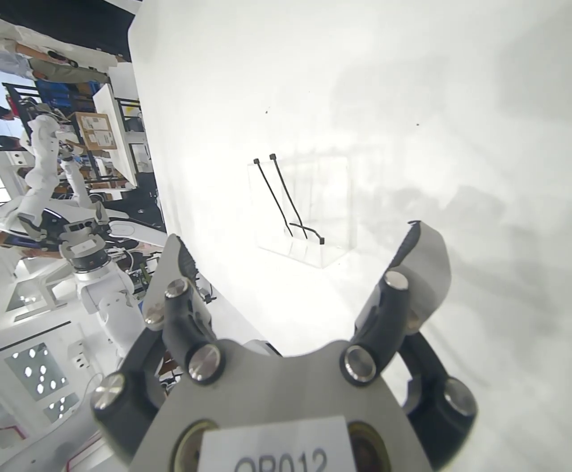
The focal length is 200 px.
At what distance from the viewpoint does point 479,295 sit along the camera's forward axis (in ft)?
0.44

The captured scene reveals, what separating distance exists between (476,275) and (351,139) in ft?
0.43

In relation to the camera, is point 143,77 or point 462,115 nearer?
point 462,115

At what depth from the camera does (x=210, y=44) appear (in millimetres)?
255

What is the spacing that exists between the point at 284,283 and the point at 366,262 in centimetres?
13.9

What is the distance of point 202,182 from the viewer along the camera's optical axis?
393 mm

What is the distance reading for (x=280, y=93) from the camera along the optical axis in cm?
20.0

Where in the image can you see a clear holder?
(332, 211)

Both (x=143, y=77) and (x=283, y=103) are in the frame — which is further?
(x=143, y=77)

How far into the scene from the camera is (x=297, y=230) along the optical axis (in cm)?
23.7

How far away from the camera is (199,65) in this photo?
0.28m

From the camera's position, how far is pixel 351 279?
0.20 m

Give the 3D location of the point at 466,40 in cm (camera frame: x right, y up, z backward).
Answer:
(8.7, 9.5, -10.4)

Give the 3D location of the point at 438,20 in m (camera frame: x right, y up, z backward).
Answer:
(0.075, 0.109, -0.108)

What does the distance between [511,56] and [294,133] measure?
0.15 m

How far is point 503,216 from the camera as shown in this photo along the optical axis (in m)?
0.11

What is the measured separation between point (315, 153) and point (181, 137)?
1.125ft

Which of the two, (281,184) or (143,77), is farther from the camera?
(143,77)
